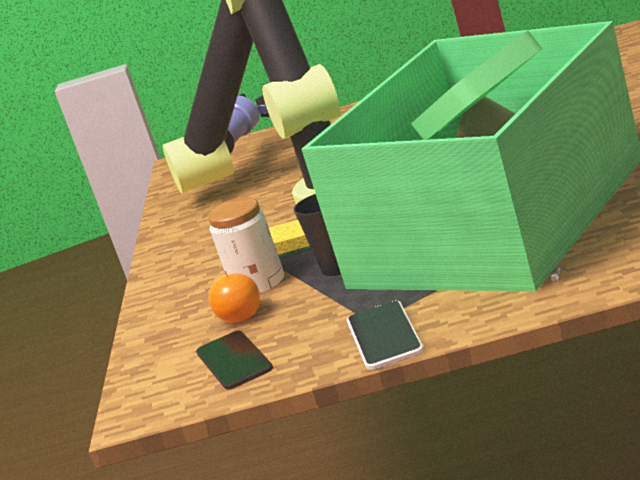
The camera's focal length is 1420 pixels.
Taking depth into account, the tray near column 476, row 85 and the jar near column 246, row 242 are 40 cm apart.
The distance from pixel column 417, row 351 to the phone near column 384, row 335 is 7 cm.
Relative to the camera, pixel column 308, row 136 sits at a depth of 227 cm.
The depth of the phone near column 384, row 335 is 183 cm.
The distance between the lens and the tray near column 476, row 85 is 193 cm.
